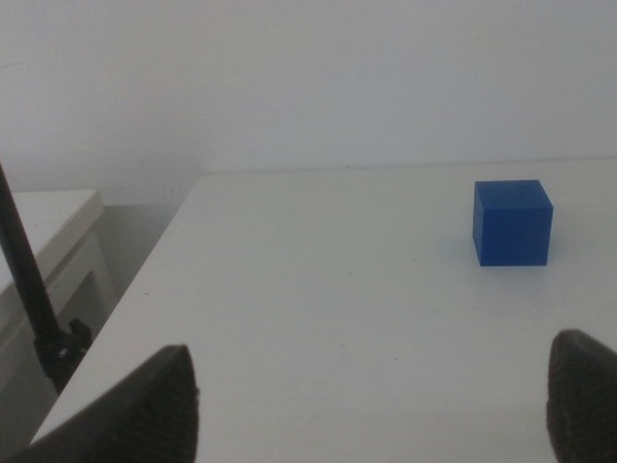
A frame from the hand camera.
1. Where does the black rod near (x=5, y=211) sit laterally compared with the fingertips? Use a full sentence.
The TCP must translate sideways to align with the black rod near (x=5, y=211), by 25.5 cm to the left.
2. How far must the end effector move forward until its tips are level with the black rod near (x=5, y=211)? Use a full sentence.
Along where the gripper points, the separation between its tips and the black rod near (x=5, y=211) is 29.5 cm.
